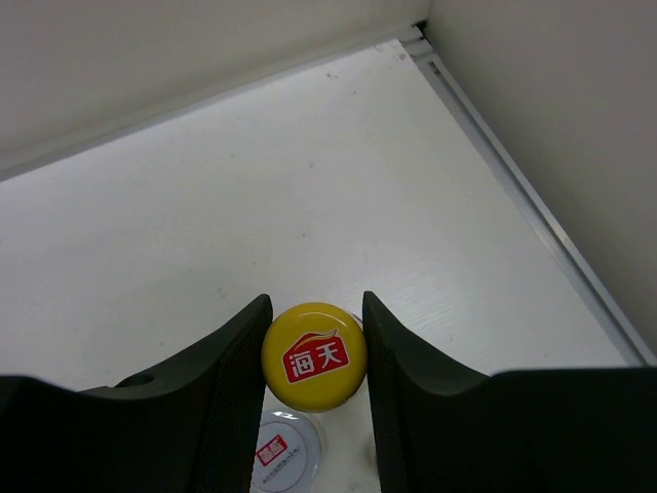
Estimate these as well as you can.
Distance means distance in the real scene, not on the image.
- est. distance point [399, 100] to point [533, 82]: 15.4 centimetres
- distant one of point [117, 321], point [421, 388]: point [117, 321]
- d(point [178, 437], point [117, 321]): 41.1 centimetres
- point [533, 82] distance to camera: 43.8 centimetres
- true distance point [87, 215] to point [28, 60]: 16.6 centimetres
- point [178, 437] camera distance: 5.7 centimetres
